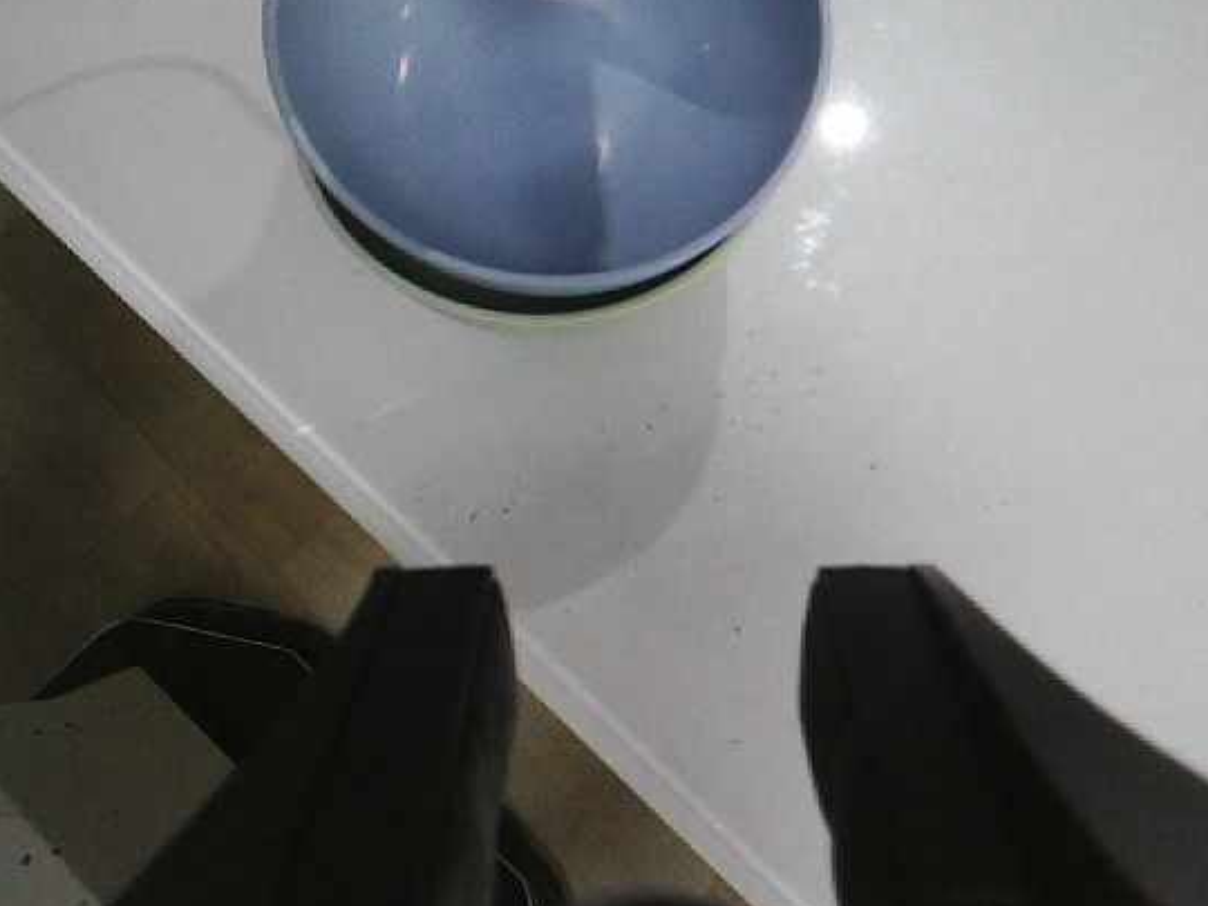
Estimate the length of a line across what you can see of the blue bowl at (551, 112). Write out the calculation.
True span: about 13.7 cm
Edge pixels: (269, 70), (817, 70)
Span in the image = 817 - 269 = 548 px
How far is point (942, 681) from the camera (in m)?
0.091
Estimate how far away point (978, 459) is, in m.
0.324
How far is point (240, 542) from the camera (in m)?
1.008
